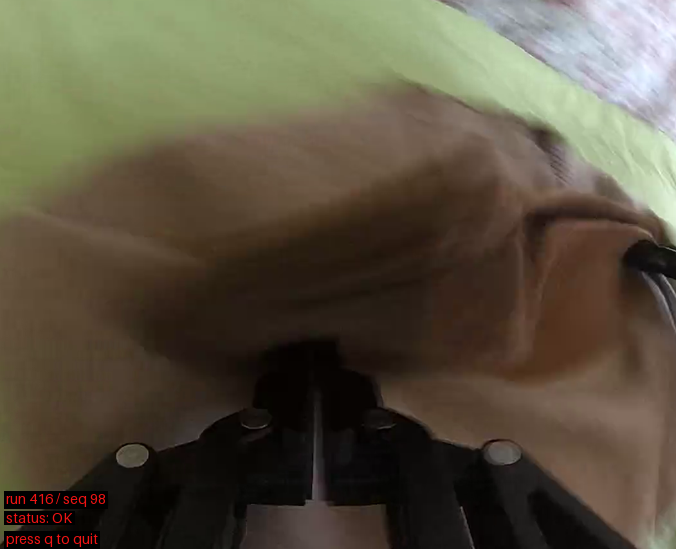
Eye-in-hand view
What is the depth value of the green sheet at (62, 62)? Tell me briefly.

4.5 in.

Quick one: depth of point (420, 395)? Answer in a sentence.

It's roughly 5.2 in from the lens.

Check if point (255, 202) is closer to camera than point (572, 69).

yes

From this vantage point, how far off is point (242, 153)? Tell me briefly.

Depth: 5.4 in.

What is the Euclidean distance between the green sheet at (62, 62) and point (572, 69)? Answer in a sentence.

The distance is about 19.4 in.

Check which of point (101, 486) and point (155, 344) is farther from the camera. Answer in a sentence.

It would be point (155, 344).

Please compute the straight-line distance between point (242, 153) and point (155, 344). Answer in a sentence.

I'd say 3.0 in.

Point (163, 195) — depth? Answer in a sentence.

That's 4.8 in.

